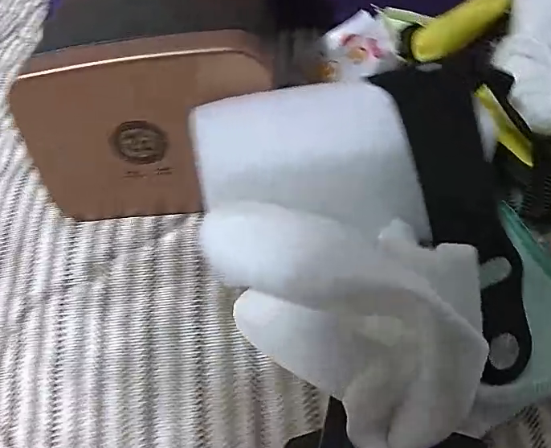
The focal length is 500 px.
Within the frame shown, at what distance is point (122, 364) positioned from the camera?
14.0 centimetres

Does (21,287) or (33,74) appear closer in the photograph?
(33,74)

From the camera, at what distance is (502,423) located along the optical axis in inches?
4.75

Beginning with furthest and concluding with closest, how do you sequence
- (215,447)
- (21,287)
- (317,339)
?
(21,287)
(215,447)
(317,339)

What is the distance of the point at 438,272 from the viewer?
0.338 feet

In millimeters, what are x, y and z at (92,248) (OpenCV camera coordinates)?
(-65, 7, 165)

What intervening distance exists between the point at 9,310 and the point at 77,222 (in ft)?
0.132

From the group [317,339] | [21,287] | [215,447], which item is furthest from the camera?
[21,287]

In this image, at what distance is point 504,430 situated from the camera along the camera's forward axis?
120 mm

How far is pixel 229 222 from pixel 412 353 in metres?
0.047

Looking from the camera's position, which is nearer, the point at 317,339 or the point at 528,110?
the point at 317,339

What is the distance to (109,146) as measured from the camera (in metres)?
0.145

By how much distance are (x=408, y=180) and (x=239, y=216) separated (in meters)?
0.042

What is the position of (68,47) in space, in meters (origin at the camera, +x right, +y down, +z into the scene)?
(-0.063, -0.052, 0.130)

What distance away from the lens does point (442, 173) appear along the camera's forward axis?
117 mm

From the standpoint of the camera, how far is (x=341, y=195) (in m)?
0.115

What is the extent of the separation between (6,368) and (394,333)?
0.125 meters

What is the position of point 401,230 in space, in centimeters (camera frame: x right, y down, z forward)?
(2.9, 0.1, 11.3)

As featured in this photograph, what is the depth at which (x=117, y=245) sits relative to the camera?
16.5 centimetres

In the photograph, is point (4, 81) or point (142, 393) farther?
point (4, 81)

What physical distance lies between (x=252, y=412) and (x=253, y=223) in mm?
58

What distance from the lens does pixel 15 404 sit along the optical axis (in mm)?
133

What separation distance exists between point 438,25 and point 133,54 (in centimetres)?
10.0
